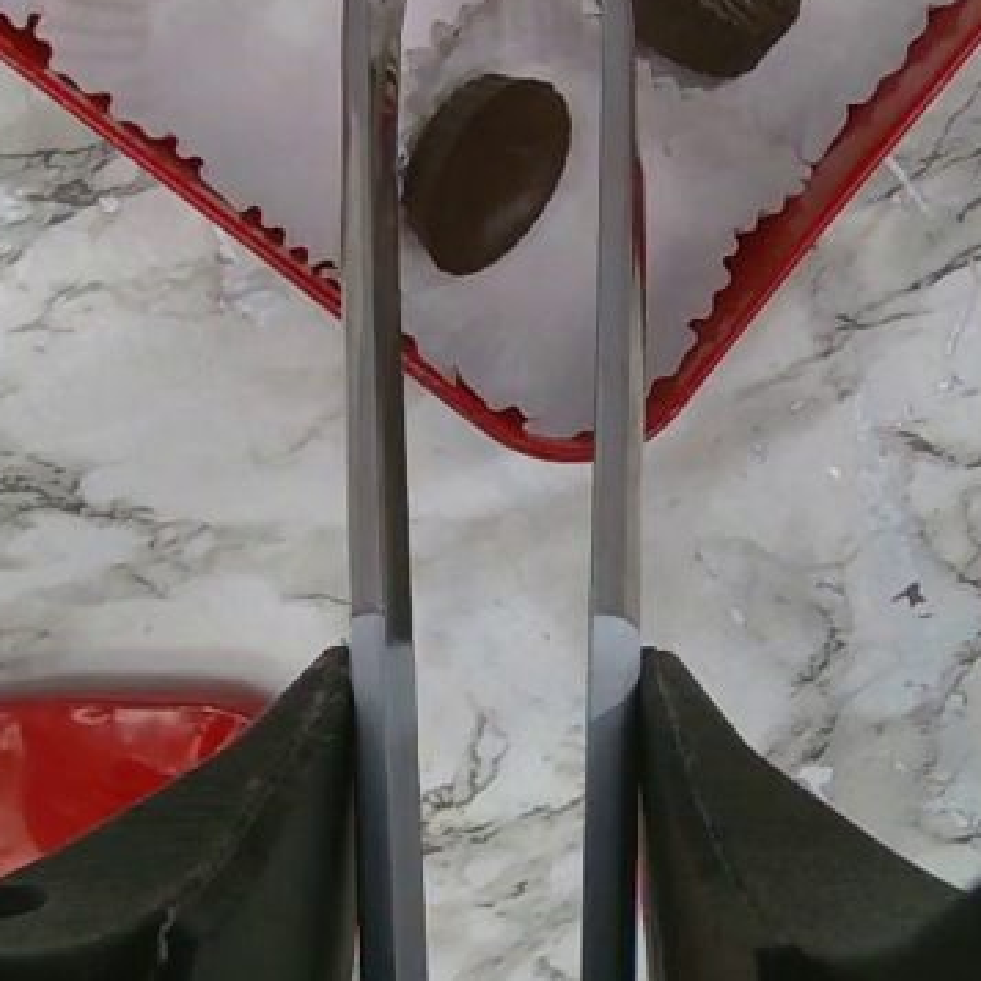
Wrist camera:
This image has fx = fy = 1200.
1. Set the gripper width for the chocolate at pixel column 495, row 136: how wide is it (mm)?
25
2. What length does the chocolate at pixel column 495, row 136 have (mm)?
36
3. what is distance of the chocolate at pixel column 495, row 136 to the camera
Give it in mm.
206
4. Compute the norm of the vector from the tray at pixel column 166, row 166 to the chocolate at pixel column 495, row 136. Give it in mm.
57
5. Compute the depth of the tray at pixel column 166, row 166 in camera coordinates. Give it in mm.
178
